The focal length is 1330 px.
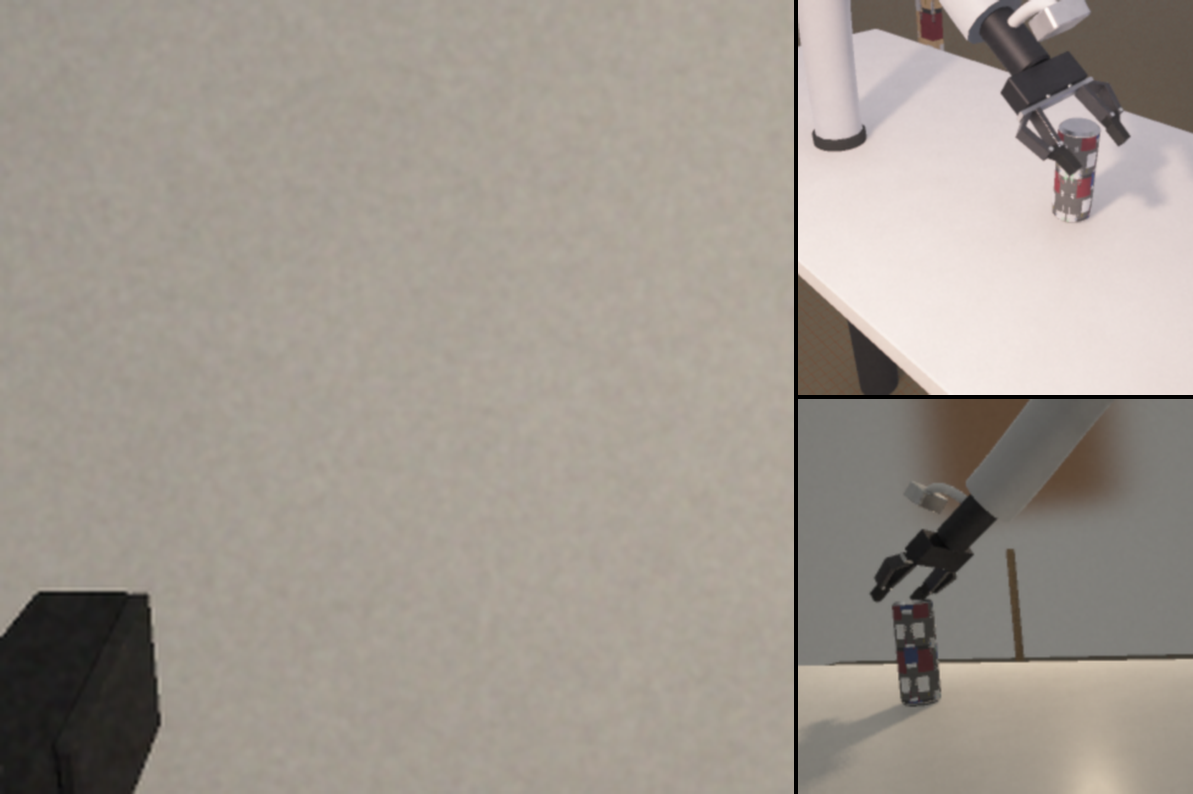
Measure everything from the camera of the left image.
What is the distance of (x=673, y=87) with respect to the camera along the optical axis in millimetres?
361

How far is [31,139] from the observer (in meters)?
0.40

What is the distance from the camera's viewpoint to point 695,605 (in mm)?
280

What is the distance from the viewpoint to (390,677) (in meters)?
0.28

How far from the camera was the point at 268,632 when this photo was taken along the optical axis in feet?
0.97

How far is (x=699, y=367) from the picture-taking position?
0.31 meters
